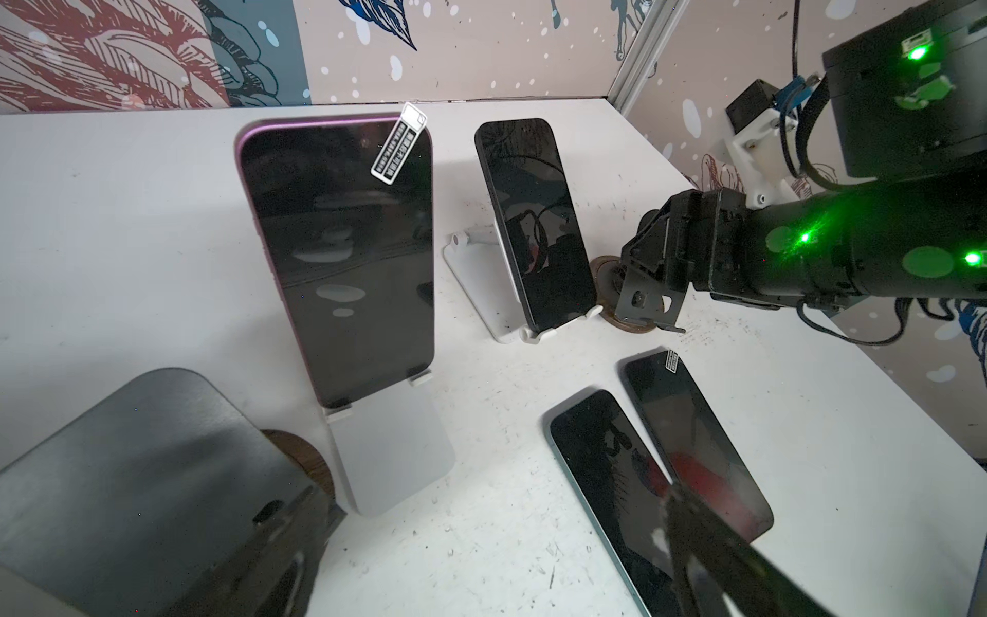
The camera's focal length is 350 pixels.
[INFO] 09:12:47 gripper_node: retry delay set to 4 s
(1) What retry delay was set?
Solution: 4 seconds
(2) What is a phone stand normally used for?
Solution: It holds a phone upright so the screen is easy to see.
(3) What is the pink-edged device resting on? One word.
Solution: Stand
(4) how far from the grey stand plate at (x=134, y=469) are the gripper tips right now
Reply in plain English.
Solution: I'd put it at 13.6 cm.
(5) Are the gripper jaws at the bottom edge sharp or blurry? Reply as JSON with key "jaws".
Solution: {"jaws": "blurry"}
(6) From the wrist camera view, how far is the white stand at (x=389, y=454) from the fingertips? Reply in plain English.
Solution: It measures 15.4 cm.
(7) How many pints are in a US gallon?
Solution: 8 pints
